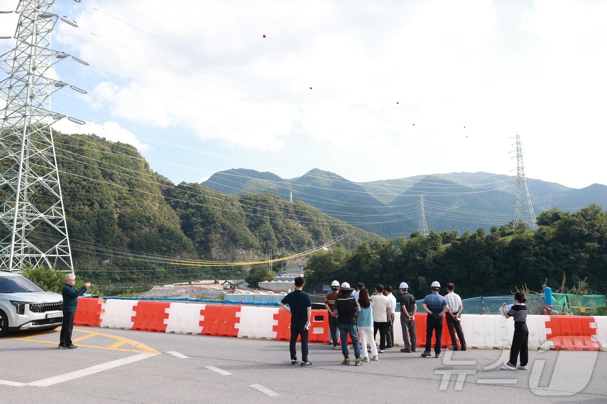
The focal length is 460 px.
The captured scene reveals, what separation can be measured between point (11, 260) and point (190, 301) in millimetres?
20437

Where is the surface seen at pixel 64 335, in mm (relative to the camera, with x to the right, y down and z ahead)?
(-5273, 2950, 10109)

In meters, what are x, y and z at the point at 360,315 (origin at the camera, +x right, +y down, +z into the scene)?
(1.20, 2.40, 9.68)

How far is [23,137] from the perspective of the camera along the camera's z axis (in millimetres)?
37094

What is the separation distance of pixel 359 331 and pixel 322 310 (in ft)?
9.64

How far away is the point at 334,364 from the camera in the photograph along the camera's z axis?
30.1 ft

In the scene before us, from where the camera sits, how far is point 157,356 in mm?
9586

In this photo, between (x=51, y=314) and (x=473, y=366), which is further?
(x=51, y=314)

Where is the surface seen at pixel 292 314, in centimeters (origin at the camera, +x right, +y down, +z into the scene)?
(-23, 222, 899)

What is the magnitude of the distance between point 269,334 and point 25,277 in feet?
22.9

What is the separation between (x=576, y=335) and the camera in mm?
11000

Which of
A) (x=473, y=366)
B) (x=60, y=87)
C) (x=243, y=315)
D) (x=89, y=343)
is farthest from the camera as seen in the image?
(x=60, y=87)

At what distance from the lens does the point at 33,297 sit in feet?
37.9

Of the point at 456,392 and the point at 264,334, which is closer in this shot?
the point at 456,392

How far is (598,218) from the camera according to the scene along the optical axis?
66.8 metres

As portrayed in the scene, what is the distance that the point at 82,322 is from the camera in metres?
15.1

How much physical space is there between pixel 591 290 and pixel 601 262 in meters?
4.71

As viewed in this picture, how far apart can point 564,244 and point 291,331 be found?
69.6 metres

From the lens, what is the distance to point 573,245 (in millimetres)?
65312

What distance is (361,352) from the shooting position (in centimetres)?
973

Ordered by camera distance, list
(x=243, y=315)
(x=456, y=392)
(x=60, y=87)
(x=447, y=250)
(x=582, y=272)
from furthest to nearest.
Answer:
(x=447, y=250) → (x=582, y=272) → (x=60, y=87) → (x=243, y=315) → (x=456, y=392)

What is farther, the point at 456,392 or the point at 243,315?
the point at 243,315

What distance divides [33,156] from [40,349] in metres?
33.5
